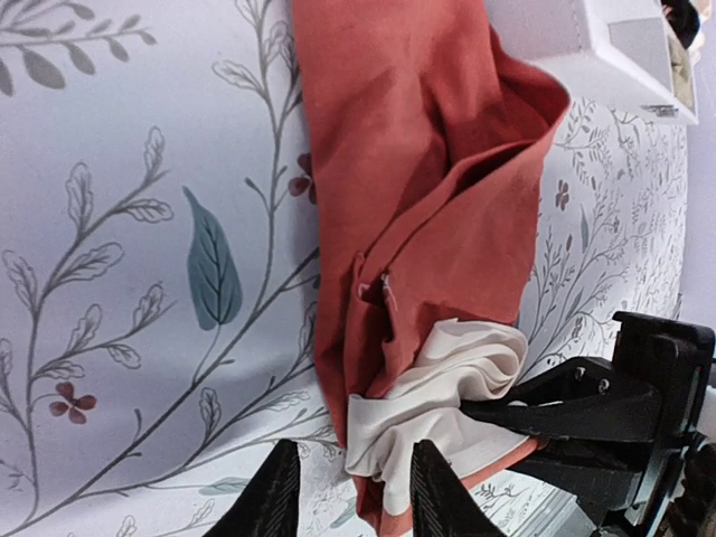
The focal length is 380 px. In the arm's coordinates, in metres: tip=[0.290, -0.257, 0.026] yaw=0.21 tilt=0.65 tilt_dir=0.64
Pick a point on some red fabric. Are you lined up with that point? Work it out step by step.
Red fabric: at (431, 128)
Where the gripper would land if lowered vertically: (312, 415)
Gap right in the image ≈ 0.038 m
Gap up in the image ≈ 0.088 m
Image right, in the arm's axes = (cos(yaw), sin(yaw)) = (cos(0.21), sin(0.21)) = (0.978, 0.208)
Image up, in the arm's axes = (-sin(yaw), cos(yaw)) = (-0.208, 0.978)
Move = gap right × image right + gap up × image up = 0.038 × (0.978, 0.208) + 0.088 × (-0.208, 0.978) = (0.019, 0.094) m
Target = tip + move = (0.290, -0.257) + (0.019, 0.094) = (0.309, -0.163) m
Length of the move = √(0.019² + 0.094²) = 0.096 m
Lined up (within 0.02 m)? 0.096 ≥ 0.02, so no
